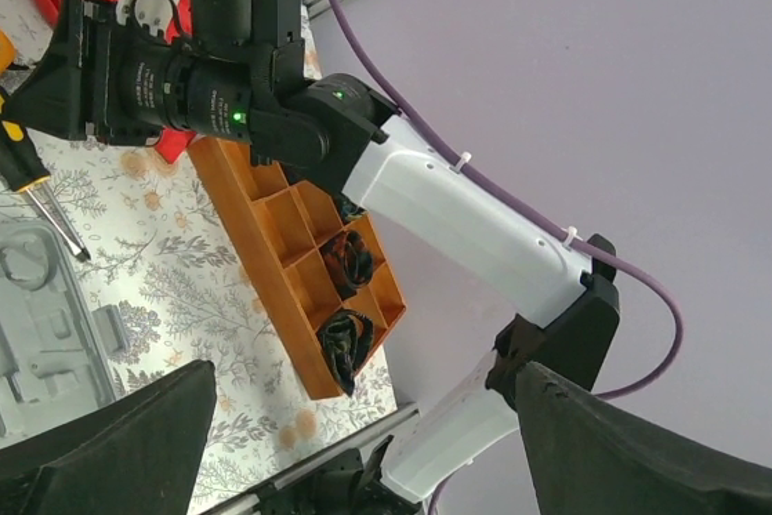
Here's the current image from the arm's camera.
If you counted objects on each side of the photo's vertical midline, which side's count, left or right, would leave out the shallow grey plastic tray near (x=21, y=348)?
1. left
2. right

2

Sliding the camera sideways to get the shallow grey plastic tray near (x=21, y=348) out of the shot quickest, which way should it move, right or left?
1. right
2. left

1

